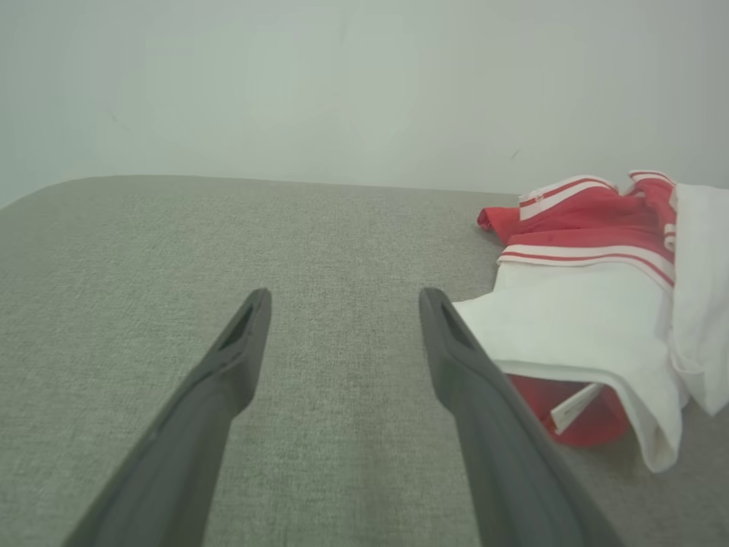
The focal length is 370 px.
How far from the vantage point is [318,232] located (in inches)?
11.68

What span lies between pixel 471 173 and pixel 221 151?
0.39m

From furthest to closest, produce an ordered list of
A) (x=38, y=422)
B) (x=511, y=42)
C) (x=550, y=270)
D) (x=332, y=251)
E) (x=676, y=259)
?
1. (x=511, y=42)
2. (x=332, y=251)
3. (x=550, y=270)
4. (x=676, y=259)
5. (x=38, y=422)

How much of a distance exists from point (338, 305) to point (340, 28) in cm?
42.0

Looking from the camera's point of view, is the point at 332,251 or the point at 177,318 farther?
the point at 332,251

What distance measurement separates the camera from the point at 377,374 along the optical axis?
0.19 m

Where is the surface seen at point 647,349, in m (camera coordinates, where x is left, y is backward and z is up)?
(-0.117, -0.152, -0.031)

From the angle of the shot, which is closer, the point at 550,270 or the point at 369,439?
the point at 369,439

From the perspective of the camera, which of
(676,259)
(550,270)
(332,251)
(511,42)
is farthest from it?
(511,42)

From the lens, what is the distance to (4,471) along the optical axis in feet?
0.43

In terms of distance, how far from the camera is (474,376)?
0.249ft

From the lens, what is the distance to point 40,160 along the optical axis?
530 mm

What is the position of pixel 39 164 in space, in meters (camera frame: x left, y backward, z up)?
(0.509, -0.532, 0.173)

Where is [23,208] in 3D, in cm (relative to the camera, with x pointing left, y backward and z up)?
(31.3, -30.9, 6.1)

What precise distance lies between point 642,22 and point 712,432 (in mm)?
548

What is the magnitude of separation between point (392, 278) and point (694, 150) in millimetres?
631

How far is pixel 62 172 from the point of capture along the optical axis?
0.54m

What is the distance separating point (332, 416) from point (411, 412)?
3.8 centimetres

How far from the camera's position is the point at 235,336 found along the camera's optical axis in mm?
87

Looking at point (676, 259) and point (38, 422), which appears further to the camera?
point (676, 259)

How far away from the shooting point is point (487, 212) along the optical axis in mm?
303

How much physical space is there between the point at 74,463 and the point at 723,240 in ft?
1.06

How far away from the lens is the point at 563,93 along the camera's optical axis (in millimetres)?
534
